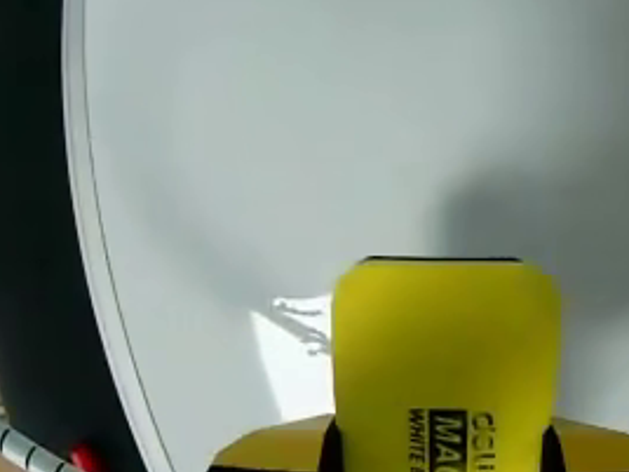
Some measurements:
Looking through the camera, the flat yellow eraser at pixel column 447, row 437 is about 3.6 inches away.
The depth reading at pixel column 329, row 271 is 7.3 inches.
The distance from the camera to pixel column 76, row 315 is 9.2 inches.
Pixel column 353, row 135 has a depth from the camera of 7.1 inches.
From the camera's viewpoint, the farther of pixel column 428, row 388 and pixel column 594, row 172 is pixel column 594, row 172.
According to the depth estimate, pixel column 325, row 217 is 7.3 inches from the camera.
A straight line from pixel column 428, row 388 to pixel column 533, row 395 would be 0.8 inches long.
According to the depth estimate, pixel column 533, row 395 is 3.5 inches from the camera.
